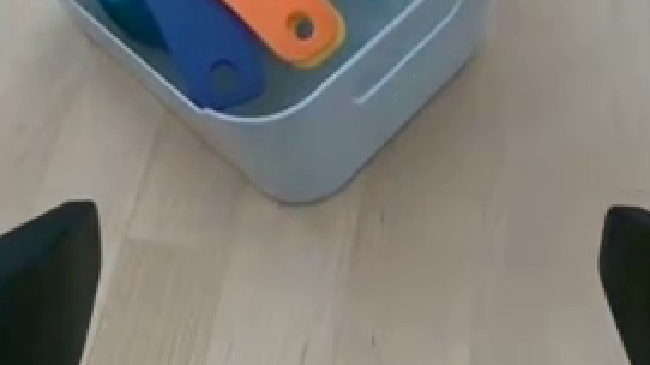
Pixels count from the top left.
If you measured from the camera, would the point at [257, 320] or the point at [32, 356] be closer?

The point at [32, 356].

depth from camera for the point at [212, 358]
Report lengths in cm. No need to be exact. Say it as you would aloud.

Twenty-nine centimetres.

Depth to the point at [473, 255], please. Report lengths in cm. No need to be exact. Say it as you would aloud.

Thirty centimetres.

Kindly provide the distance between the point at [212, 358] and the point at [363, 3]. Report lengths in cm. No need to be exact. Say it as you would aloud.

Sixteen centimetres.

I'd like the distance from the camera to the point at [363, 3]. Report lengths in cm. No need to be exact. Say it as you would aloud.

Thirty-four centimetres.

